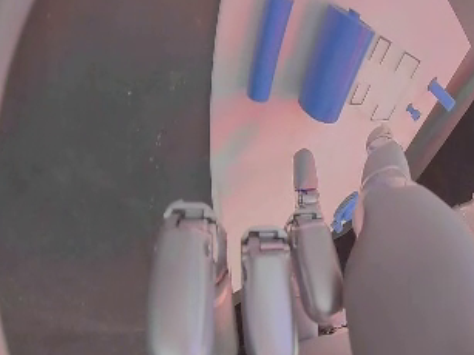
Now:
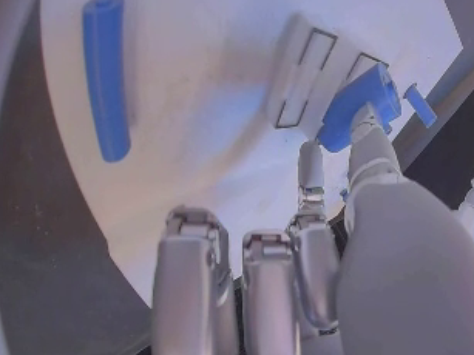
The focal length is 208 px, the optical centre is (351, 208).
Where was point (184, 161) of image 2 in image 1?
[285, 119]
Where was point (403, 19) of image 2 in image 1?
[426, 26]
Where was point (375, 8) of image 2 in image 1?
[409, 20]
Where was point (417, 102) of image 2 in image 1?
[439, 92]
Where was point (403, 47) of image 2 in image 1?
[426, 46]
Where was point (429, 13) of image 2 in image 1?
[443, 19]
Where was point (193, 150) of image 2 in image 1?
[293, 111]
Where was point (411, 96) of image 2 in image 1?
[433, 88]
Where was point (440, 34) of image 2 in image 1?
[452, 35]
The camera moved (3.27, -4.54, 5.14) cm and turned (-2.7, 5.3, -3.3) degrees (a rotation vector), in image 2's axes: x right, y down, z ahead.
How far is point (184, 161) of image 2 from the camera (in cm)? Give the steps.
Match in image 1: (285, 119)
Lens distortion: too large to triangulate
Estimated depth ≈ 9.6 cm
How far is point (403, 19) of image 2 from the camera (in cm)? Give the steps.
Match in image 1: (426, 26)
Lens distortion: too large to triangulate
Estimated depth ≈ 13.2 cm
